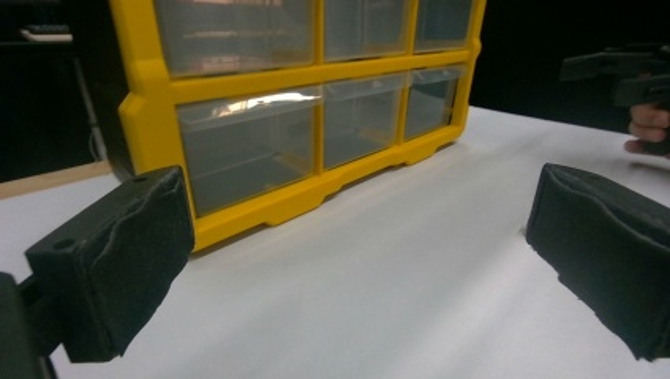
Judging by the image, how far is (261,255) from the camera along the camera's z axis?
0.25 m

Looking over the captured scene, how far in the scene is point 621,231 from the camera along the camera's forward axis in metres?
0.07

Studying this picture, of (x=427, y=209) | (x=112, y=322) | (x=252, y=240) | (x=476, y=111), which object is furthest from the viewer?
(x=476, y=111)

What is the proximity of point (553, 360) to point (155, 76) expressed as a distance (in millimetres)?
261

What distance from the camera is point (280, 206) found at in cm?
27.9

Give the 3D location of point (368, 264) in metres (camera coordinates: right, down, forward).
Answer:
(0.024, 0.053, 0.245)

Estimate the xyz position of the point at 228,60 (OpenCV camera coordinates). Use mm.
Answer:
(-68, -82, 216)

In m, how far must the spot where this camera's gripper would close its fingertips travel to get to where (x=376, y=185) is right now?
0.25

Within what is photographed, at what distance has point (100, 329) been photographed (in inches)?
2.36

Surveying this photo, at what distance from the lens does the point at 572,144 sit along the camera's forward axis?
0.50m

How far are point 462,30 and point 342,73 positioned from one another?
209 millimetres

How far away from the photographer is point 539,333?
19.5 cm

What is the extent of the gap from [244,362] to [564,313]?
19.2cm

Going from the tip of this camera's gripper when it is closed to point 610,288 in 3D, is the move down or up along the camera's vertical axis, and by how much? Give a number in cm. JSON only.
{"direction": "down", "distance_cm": 1.8}

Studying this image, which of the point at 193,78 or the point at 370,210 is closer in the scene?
the point at 193,78

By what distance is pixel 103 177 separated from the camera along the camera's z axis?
14.07 inches

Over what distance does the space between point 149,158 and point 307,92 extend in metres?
0.12

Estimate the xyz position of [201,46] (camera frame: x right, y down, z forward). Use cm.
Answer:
(-7.9, -8.5, 20.3)

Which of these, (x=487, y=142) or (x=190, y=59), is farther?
(x=487, y=142)

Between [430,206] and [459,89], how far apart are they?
0.20 metres

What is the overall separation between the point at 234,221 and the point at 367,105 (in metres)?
0.17

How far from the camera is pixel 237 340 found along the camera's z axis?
0.607 ft

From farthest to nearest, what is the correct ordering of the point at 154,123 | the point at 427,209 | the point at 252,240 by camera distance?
the point at 427,209 > the point at 252,240 > the point at 154,123

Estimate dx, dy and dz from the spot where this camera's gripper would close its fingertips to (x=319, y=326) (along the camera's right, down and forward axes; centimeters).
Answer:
(-1.9, 7.6, 8.4)

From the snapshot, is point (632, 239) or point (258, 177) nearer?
point (632, 239)

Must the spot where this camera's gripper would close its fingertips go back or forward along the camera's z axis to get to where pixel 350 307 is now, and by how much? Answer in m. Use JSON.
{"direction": "forward", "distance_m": 0.098}

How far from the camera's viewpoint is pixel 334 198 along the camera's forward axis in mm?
332
